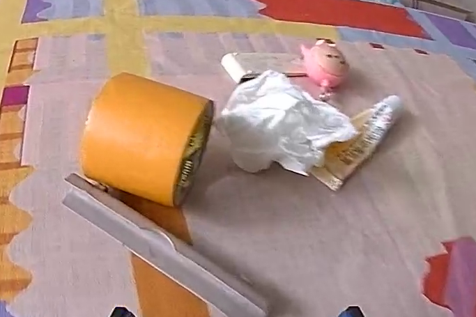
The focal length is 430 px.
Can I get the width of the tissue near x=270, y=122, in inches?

roughly 2.0 inches

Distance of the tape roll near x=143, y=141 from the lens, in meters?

roughly 0.152 meters

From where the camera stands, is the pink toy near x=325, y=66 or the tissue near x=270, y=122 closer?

the tissue

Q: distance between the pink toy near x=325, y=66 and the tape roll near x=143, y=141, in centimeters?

roughly 14.8 centimeters

